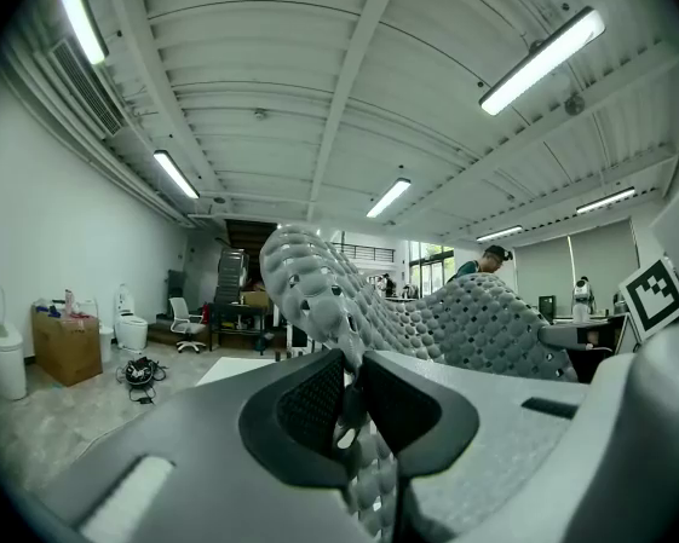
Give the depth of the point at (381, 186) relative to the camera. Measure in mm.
Approximately 2754 millimetres.
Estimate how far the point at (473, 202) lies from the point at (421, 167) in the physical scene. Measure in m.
Approximately 1.586 metres.
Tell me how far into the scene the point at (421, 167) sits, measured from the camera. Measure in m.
Approximately 2.156 metres.
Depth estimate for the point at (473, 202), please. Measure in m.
Approximately 2.828 metres.
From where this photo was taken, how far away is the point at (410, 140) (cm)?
Approximately 171.9 centimetres.
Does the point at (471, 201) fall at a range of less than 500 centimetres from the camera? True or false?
True.
